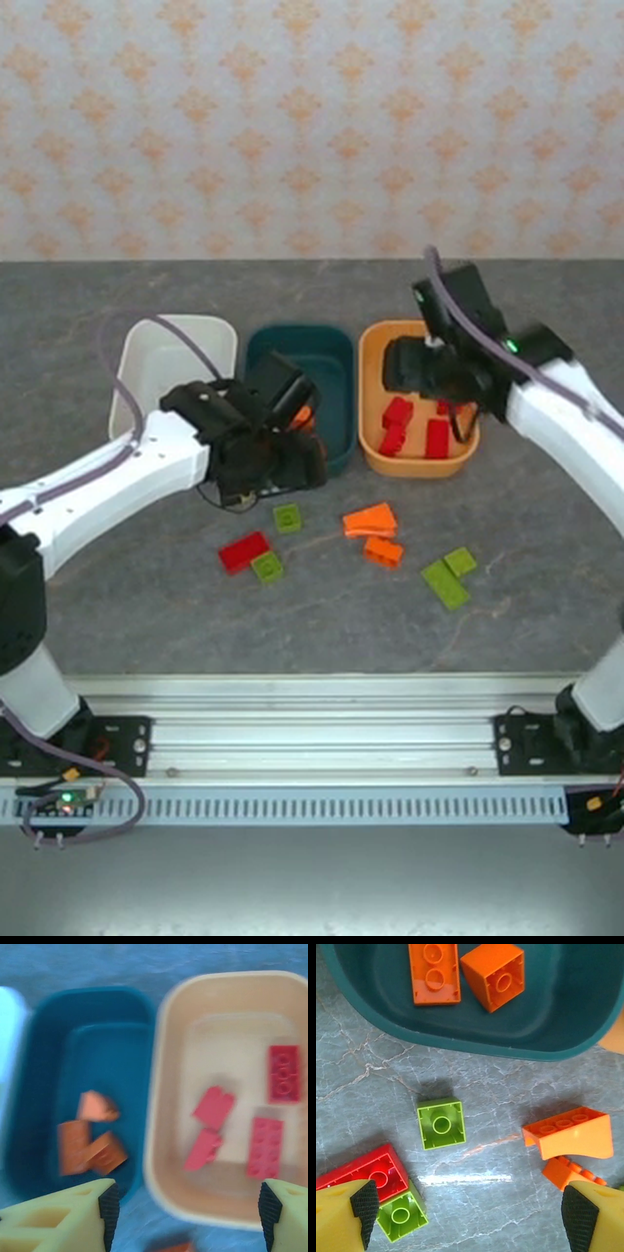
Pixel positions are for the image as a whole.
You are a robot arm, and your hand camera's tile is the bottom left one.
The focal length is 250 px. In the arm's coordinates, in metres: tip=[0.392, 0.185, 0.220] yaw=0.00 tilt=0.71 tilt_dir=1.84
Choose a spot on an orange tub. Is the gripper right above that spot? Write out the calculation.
Orange tub: pixel (148, 1156)
Where the gripper would land: (228, 1165)
Offset right in the picture ≈ -0.069 m
Offset up in the picture ≈ 0.010 m
Picture right, in the arm's axes = (cos(yaw), sin(yaw)) = (cos(0.00), sin(0.00)) = (1.000, 0.000)
Picture up, in the arm's axes = (-sin(yaw), cos(yaw)) = (0.000, 1.000)
Move = offset right * picture right + offset up * picture up = -0.069 * (1.000, 0.000) + 0.010 * (0.000, 1.000) = (-0.069, 0.010) m
New position = tip + move = (0.392, 0.185) + (-0.069, 0.010) = (0.323, 0.195) m
Distance to move = sqrt((-0.069)^2 + 0.010^2) = 0.070 m
Lined up (within 0.02 m)? 0.070 >= 0.02, so no
